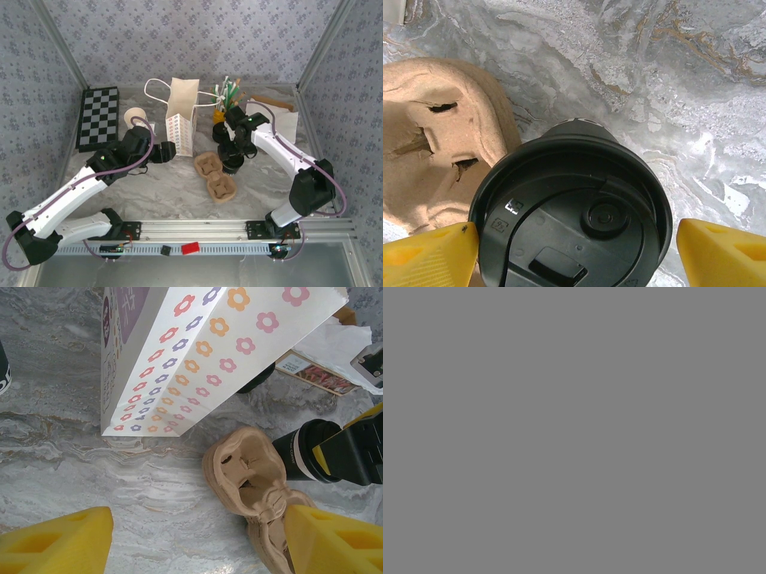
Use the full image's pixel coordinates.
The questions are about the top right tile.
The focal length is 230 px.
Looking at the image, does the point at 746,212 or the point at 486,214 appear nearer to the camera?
the point at 486,214

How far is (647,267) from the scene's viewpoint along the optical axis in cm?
9.2

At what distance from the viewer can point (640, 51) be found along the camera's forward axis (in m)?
0.182

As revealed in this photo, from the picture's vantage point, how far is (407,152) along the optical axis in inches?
6.72

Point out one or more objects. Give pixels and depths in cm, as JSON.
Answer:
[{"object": "takeout coffee", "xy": [574, 218], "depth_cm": 8.5}]

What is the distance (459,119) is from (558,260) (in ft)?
0.433

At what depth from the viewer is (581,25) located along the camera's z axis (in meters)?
0.178

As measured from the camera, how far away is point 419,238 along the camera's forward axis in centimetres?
7.6

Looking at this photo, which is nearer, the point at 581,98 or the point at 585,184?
the point at 585,184

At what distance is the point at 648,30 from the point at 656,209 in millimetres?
142

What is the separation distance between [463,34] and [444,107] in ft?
0.202

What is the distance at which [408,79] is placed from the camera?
0.412ft

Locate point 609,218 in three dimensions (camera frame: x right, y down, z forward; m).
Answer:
(0.012, 0.027, 0.085)

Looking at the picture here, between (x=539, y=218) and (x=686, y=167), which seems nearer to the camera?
(x=539, y=218)

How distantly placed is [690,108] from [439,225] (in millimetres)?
210

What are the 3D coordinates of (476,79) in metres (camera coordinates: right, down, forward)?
(-0.056, -0.036, 0.131)

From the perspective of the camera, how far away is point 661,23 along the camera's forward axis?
175 millimetres

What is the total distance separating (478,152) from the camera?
0.597ft
